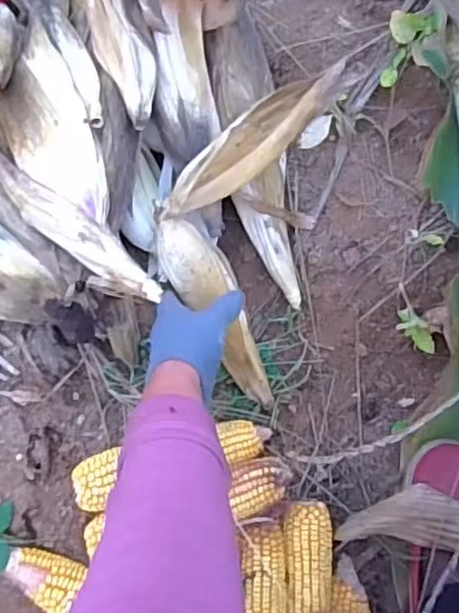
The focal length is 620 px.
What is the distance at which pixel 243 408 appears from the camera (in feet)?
2.15

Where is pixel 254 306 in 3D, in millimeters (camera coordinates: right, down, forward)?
(27, 0, 673)

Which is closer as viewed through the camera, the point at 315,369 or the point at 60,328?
the point at 60,328

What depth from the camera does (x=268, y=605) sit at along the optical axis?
588 mm

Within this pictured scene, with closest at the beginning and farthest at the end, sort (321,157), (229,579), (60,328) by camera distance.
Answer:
(229,579)
(60,328)
(321,157)

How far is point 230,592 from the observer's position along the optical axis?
327mm

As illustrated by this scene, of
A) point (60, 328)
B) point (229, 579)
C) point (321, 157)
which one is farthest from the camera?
point (321, 157)

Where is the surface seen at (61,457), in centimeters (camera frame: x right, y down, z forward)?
(-16.1, 14.5, 60.0)

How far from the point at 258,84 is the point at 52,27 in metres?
0.20

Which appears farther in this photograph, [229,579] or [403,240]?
[403,240]

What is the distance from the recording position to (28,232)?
538 mm

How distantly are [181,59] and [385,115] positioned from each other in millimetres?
208

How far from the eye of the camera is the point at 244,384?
2.103 ft

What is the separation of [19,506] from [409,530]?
36.1cm

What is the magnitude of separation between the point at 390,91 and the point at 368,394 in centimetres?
31.2

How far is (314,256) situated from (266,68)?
0.636ft

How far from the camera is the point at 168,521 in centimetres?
34.0

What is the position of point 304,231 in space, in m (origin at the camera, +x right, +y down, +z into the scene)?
(0.077, -0.077, 0.637)

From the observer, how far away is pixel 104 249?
478 mm

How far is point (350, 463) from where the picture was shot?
0.67m

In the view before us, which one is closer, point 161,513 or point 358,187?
point 161,513

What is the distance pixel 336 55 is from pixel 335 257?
210mm

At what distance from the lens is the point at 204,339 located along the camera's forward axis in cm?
50.1
